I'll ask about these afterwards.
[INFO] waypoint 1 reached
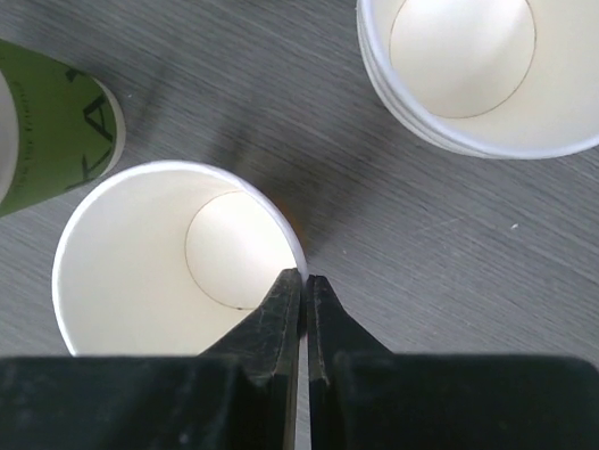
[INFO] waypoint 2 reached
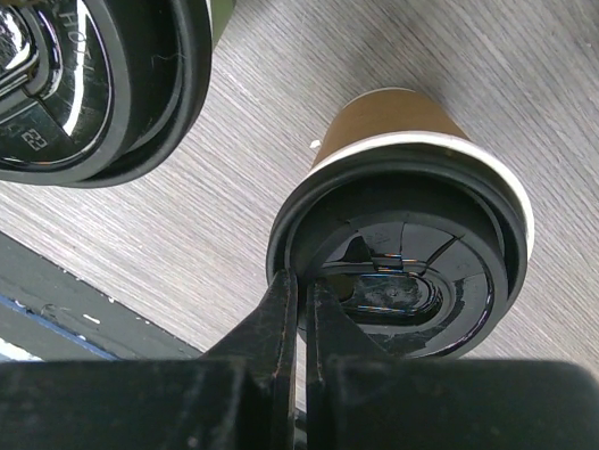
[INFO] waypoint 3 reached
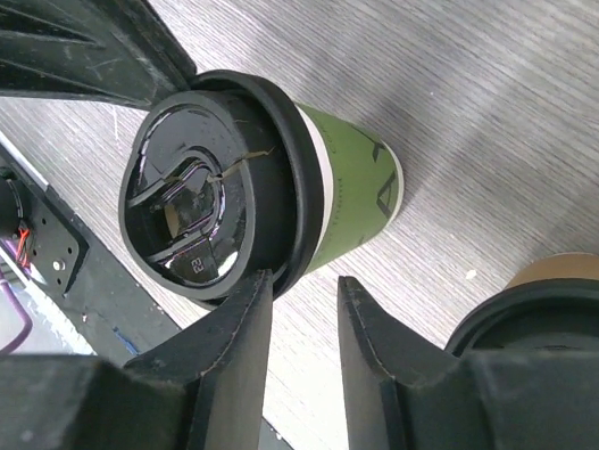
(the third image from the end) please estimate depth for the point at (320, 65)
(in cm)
23.1
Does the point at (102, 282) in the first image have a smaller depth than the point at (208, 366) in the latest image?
no
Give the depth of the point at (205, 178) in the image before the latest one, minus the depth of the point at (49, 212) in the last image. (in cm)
-14.8
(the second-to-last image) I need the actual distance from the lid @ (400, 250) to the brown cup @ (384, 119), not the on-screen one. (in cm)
5.1
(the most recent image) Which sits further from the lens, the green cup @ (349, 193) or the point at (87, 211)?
point at (87, 211)
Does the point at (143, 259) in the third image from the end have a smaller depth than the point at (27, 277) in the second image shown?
yes
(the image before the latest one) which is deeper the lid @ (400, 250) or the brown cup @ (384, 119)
brown cup
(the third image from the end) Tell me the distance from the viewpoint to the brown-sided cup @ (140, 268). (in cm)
18.6
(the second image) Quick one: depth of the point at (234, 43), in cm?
21.0
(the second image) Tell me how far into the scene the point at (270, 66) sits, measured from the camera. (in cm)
21.5
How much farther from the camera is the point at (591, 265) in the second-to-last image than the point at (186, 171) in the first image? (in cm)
12.4
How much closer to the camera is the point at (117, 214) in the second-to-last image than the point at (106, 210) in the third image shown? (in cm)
10.1
